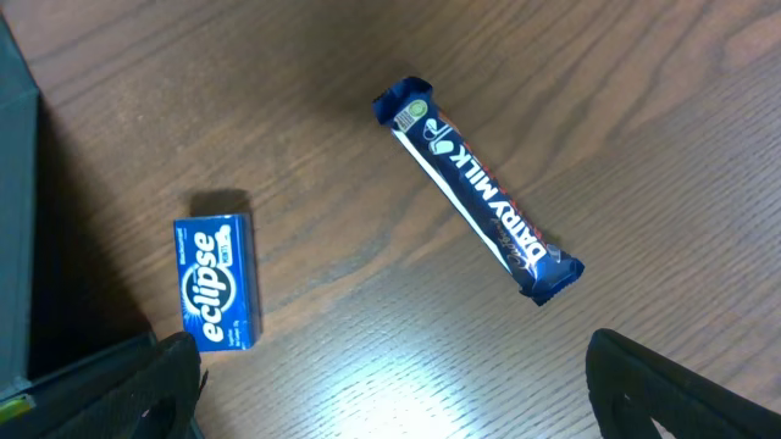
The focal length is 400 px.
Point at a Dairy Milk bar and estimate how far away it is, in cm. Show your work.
Location: (480, 190)
Endpoints: (389, 88), (561, 289)
Span in the image = √((561 - 389)² + (289 - 88)²) = 265 px
Physical span ≈ 14.6 cm
Depth = focal length × physical span / span in the image = 400 × 14.6 / 265 = 22.0 cm
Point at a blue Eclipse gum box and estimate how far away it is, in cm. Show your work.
Location: (219, 283)
Endpoints: (211, 215), (223, 350)
Span in the image = √((223 - 211)² + (350 - 215)²) = 136 px
Physical span ≈ 7.7 cm
Depth = focal length × physical span / span in the image = 400 × 7.7 / 136 = 22.6 cm
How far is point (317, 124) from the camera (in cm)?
24.2
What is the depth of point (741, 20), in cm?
23.2
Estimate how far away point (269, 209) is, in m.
0.243
